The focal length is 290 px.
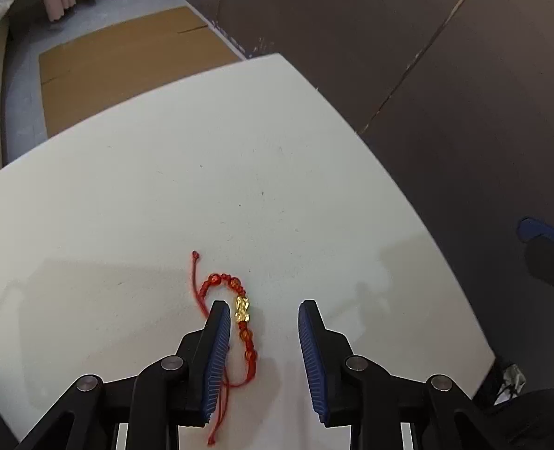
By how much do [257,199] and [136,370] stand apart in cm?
13.0

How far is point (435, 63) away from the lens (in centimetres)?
41.7

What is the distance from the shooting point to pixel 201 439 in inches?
4.90

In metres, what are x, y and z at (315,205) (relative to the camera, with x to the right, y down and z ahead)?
(0.026, -0.013, 0.197)

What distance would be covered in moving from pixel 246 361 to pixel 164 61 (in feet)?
3.176

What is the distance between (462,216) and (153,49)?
105.9 cm

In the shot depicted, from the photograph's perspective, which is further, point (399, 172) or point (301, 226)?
point (399, 172)

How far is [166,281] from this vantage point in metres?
0.154

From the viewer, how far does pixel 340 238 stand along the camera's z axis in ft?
0.632

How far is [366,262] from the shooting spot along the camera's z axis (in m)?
0.191

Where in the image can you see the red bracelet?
(235, 321)

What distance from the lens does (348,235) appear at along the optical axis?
19.5 cm

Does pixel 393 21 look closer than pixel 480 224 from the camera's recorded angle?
Yes

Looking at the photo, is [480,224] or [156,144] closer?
[156,144]

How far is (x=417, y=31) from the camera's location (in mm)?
408

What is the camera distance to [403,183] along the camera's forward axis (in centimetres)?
62.8

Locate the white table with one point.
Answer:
[148, 190]

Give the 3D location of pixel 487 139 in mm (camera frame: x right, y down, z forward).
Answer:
(386, -158, 405)

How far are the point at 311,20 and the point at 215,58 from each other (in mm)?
396
